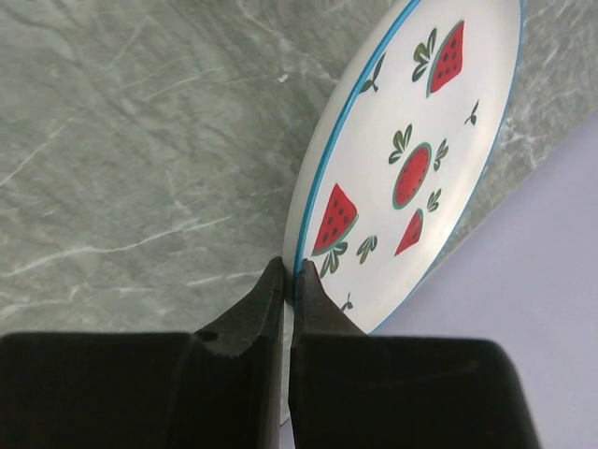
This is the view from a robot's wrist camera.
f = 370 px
Pixel (252,32) is how far from the camera, in mm?
Answer: Measured from the camera, pixel (252,32) is 220 mm away.
Pixel (240,249) is how far from the camera, in mm?
Answer: Measured from the camera, pixel (240,249) is 273 mm away.
Pixel (363,255) is how far from the camera, in mm?
Answer: Measured from the camera, pixel (363,255) is 202 mm away.
Pixel (562,198) is how far from the camera, in mm?
Answer: Measured from the camera, pixel (562,198) is 426 mm away.
Pixel (455,99) is how far from the camera, in mm?
Answer: Measured from the camera, pixel (455,99) is 204 mm away.
Pixel (556,44) is how far from the camera, in mm?
Answer: Measured from the camera, pixel (556,44) is 356 mm away.
Report the depth value at pixel (192,20). Report lengths in mm.
Answer: In camera coordinates, pixel (192,20) has a depth of 203 mm.
Compute the norm of the vector from pixel (556,44) to pixel (240,249). Report lengths in mm.
Answer: The straight-line distance between pixel (556,44) and pixel (240,249) is 361 mm.
